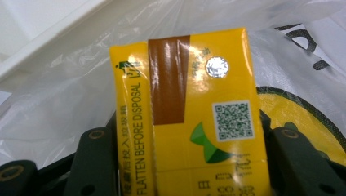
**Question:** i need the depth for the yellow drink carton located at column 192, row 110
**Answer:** Approx. 6.5 cm.

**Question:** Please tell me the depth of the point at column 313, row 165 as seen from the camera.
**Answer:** Approx. 5.8 cm.

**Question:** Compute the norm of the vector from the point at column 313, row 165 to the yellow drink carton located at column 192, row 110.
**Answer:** Approx. 4.4 cm.

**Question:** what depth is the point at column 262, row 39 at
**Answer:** Approx. 15.8 cm.

